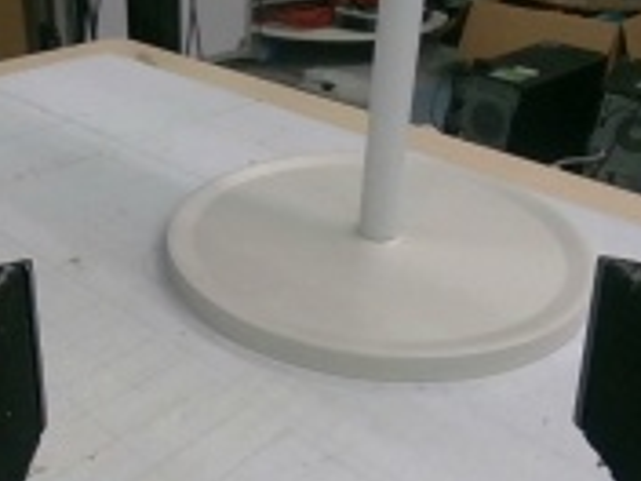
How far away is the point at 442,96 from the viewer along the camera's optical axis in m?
2.742

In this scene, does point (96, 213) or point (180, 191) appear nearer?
point (96, 213)

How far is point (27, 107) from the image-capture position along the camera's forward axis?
1.875 feet

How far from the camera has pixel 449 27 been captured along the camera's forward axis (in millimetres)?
3193

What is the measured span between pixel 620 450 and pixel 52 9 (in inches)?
92.37

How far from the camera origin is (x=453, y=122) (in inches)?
71.92

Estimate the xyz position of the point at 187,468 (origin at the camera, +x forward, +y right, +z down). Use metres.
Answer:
(0.263, -0.046, 0.078)

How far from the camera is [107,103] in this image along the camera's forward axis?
591 mm

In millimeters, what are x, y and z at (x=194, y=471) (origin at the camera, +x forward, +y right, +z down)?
(262, -43, 79)

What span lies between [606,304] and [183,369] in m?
0.230

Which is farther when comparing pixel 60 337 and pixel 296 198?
pixel 296 198

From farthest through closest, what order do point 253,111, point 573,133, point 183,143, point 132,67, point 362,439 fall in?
point 573,133 > point 132,67 > point 253,111 > point 183,143 > point 362,439

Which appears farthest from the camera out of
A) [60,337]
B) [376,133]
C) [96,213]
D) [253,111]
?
[253,111]

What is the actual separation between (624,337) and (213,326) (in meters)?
0.253

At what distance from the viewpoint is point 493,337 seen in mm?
326

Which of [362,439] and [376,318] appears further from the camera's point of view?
[376,318]

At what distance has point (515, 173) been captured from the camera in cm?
53.6

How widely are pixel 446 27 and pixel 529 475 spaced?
121.63 inches

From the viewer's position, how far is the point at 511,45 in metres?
2.669

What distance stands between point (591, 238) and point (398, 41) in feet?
0.533

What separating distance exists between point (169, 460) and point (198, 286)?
0.098 m

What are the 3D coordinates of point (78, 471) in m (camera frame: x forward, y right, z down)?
(0.257, -0.082, 0.078)

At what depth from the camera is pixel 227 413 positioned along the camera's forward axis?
290mm
